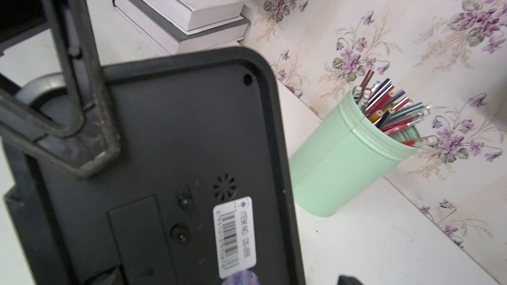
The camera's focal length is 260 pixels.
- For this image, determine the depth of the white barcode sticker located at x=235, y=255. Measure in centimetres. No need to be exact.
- 11 cm
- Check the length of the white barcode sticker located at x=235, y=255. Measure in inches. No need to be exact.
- 1 in
